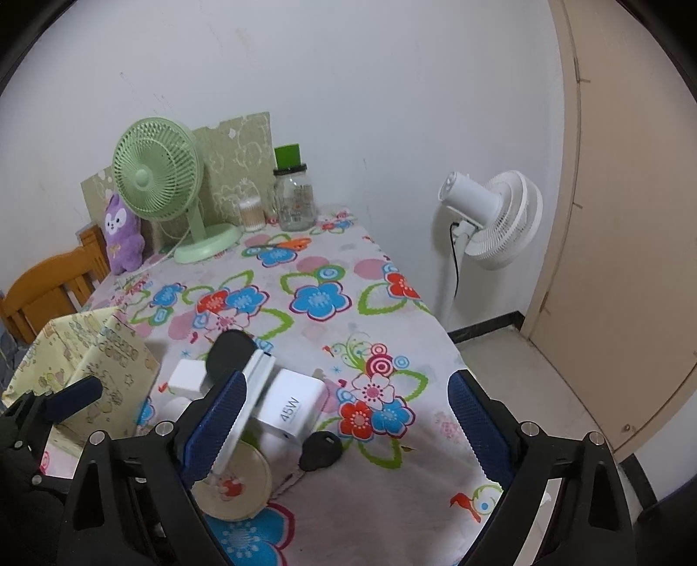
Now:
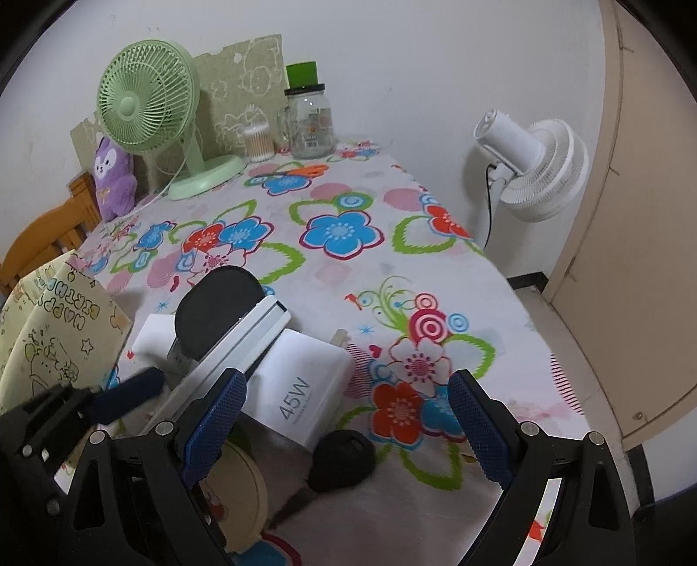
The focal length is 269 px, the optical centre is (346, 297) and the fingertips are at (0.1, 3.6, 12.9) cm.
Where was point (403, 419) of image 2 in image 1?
[360, 424]
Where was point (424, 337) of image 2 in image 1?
[376, 372]
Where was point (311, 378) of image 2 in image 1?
[300, 397]
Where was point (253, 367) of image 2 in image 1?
[261, 392]
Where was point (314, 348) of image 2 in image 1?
[301, 380]
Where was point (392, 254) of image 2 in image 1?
[357, 316]
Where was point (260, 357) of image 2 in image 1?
[265, 386]
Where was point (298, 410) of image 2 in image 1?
[292, 416]
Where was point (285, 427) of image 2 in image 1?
[284, 426]
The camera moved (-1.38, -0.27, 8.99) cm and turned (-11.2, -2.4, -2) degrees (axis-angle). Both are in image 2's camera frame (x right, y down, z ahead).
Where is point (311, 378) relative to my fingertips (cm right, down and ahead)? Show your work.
Match in image 1: (300, 397)
Lens distortion: too large to triangulate
Depth ≈ 13.2 cm
Right of the camera ≈ -1.8 cm
Down from the camera ≈ 4.1 cm
From the fingertips = (right, down, depth) - fingertips = (-1.8, 4.1, 13.2) - (0.1, 3.6, 12.9) = (-1.9, 0.5, 0.3) cm
Is that point where the fingertips would close? yes
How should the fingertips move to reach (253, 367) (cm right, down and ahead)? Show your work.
Match in image 1: (261, 392)
Lens distortion: too large to triangulate
Depth ≈ 13.6 cm
Right of the camera ≈ -5.0 cm
Down from the camera ≈ 3.7 cm
From the fingertips = (right, down, depth) - fingertips = (-5.0, 3.7, 13.6) - (0.1, 3.6, 12.9) = (-5.1, 0.1, 0.7) cm
Is that point where the fingertips would close? no
